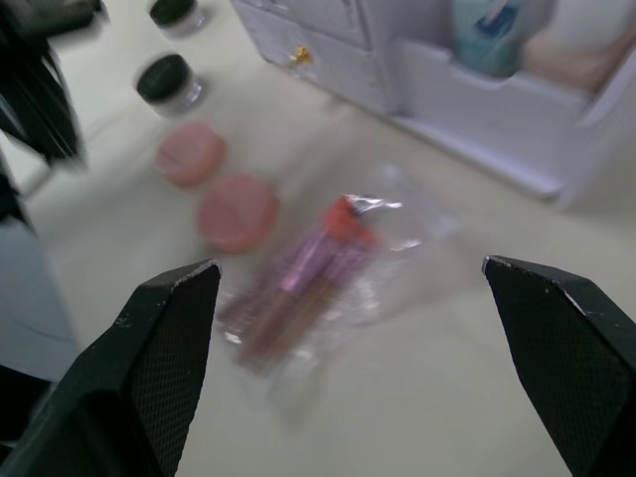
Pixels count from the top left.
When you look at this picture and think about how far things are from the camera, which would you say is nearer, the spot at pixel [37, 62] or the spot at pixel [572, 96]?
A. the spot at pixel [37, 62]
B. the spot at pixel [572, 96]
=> B
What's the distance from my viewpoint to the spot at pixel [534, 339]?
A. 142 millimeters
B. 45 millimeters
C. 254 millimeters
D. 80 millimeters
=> D
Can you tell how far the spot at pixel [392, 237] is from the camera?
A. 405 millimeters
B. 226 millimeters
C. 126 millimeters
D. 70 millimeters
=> B
